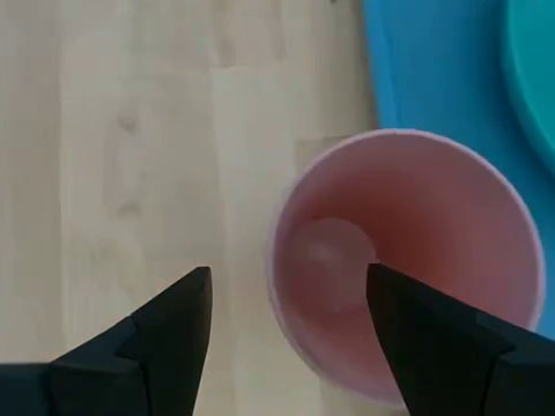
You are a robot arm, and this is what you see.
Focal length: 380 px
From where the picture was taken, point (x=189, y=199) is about 20.8 centimetres away.
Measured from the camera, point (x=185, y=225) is 20.5 centimetres away.
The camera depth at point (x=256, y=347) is 19.8 centimetres.
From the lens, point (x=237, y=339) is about 19.8 centimetres away.
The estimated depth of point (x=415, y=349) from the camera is 8.2 centimetres.
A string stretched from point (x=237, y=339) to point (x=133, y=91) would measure 15.3 centimetres.
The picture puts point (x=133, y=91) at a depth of 21.4 centimetres.
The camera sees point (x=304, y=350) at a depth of 10.0 centimetres.
